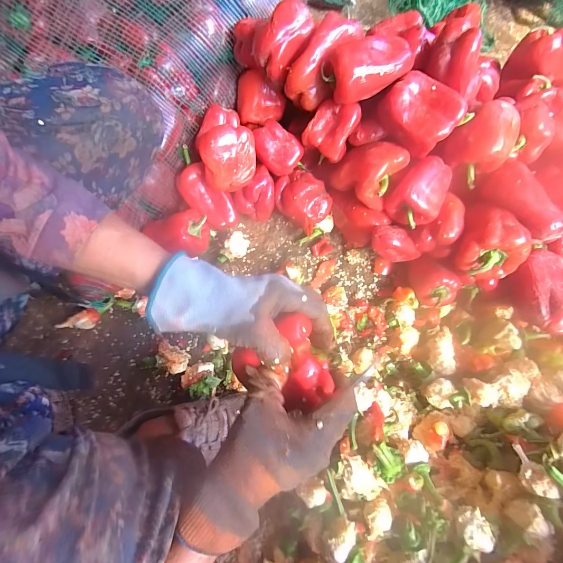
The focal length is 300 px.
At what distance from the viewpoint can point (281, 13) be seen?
365mm

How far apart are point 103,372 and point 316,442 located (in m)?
0.374

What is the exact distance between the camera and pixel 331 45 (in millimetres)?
368

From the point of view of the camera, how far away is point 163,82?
0.423m

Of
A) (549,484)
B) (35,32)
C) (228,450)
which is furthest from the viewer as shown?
(35,32)

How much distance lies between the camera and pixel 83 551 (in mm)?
119

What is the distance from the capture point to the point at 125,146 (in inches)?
12.73

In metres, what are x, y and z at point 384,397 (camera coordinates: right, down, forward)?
(0.143, 0.162, 0.417)

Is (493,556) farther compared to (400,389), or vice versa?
(400,389)

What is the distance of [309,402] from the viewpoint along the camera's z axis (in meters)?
0.257

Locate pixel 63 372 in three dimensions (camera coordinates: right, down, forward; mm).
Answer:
(-222, 92, 306)

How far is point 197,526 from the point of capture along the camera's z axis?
0.661ft

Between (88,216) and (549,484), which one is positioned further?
(549,484)

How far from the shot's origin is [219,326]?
233 mm

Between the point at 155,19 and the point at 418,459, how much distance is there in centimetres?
65.4

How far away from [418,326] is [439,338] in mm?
34

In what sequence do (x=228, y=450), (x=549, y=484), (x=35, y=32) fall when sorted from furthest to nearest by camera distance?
1. (x=35, y=32)
2. (x=549, y=484)
3. (x=228, y=450)

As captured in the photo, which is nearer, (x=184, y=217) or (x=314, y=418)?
(x=314, y=418)

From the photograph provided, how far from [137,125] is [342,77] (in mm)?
245

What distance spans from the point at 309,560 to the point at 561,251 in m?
0.519

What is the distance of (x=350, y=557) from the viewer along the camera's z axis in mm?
337

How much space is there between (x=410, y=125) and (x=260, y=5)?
0.303 metres

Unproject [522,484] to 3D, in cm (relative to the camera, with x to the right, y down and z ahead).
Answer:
(24.9, 21.0, 31.0)
